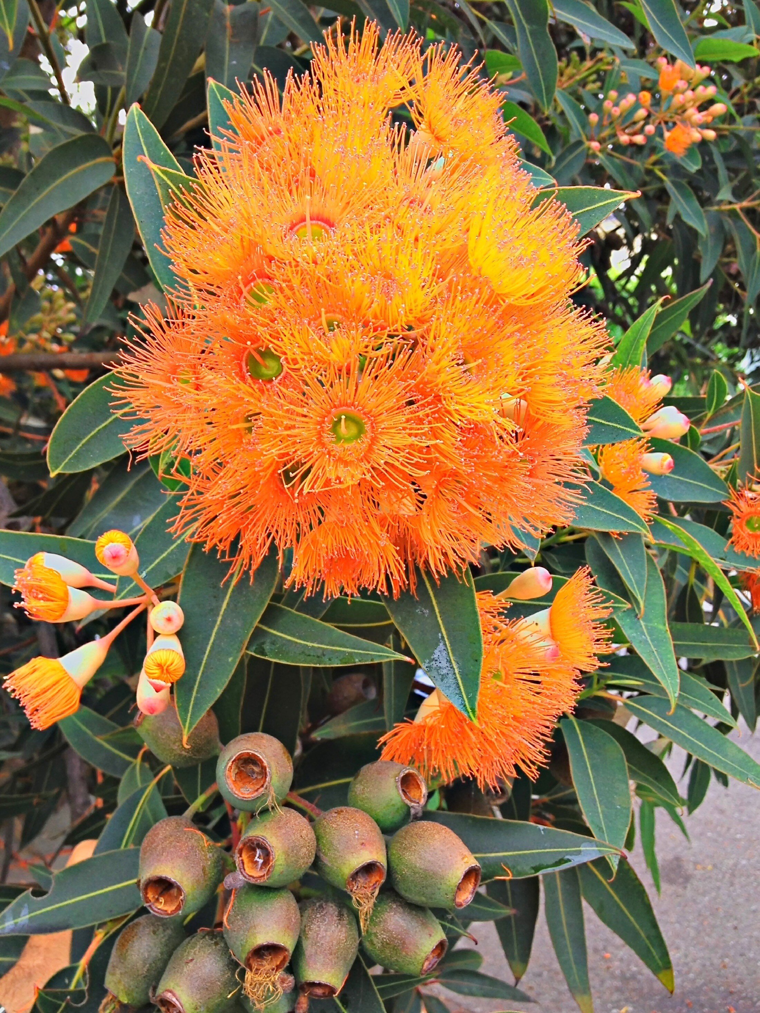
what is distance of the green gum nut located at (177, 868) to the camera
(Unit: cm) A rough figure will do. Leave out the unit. 30
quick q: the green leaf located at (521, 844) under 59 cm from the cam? Yes.
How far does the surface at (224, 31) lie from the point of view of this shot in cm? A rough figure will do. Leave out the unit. 42
